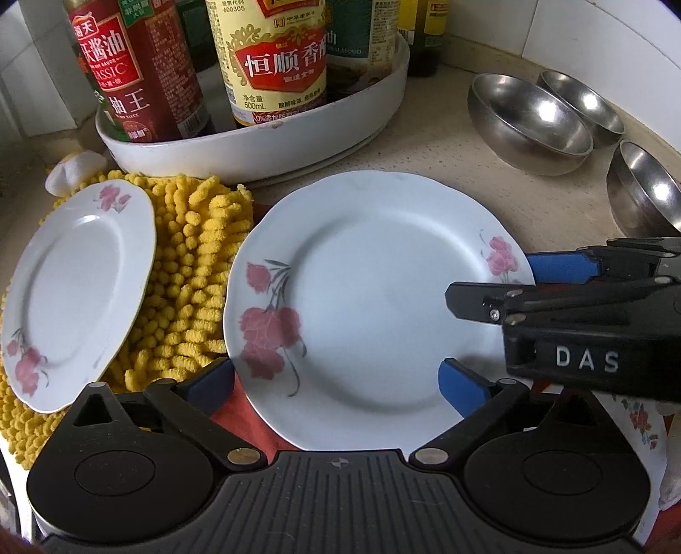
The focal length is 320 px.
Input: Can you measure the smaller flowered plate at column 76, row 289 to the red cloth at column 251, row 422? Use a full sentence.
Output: The red cloth at column 251, row 422 lies at a distance from the smaller flowered plate at column 76, row 289 of about 0.156 m.
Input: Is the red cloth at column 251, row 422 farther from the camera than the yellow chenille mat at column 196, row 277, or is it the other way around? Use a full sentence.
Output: In terms of distance to the camera, between the red cloth at column 251, row 422 and the yellow chenille mat at column 196, row 277 the larger belongs to the yellow chenille mat.
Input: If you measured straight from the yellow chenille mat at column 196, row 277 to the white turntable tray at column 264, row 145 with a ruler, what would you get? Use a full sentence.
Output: The yellow chenille mat at column 196, row 277 and the white turntable tray at column 264, row 145 sit about 0.090 m from each other.
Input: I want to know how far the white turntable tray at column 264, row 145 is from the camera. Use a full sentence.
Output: The white turntable tray at column 264, row 145 lies at roughly 0.180 m from the camera.
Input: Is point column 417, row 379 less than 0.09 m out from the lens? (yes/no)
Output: No.
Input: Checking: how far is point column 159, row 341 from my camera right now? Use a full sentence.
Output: The distance between the lens and point column 159, row 341 is 0.157 m.
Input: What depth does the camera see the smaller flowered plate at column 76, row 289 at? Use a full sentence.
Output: The smaller flowered plate at column 76, row 289 sits 0.169 m from the camera.
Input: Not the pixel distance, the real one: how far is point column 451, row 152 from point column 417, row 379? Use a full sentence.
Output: From point column 451, row 152 to point column 417, row 379 it is 0.191 m.
